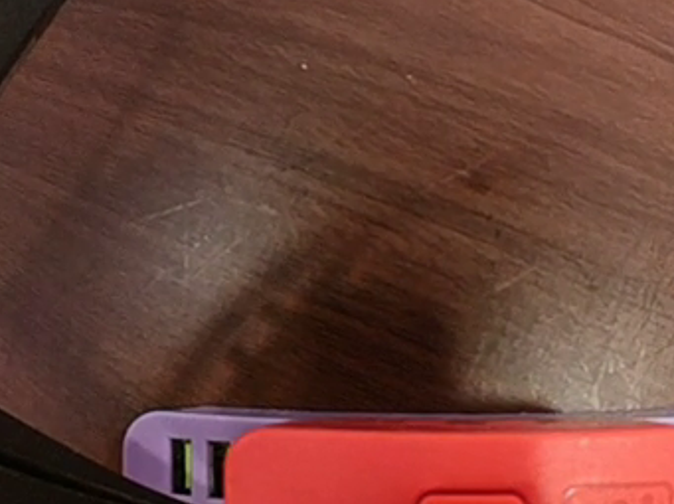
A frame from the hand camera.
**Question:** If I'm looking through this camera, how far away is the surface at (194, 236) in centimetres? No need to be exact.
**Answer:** It's about 19 cm away.

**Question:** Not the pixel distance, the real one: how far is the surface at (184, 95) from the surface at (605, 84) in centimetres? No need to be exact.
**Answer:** Approximately 12 cm.

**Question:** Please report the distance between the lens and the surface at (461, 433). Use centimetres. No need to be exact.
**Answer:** Somewhere near 7 cm.

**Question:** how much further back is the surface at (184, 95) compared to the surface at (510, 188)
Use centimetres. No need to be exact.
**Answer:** Looks like 3 cm.

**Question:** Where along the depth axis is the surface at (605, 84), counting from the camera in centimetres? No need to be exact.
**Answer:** 17 cm.

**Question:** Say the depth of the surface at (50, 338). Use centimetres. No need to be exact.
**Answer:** Its depth is about 19 cm.

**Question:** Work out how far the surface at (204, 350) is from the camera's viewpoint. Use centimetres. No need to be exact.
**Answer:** Maybe 18 cm.

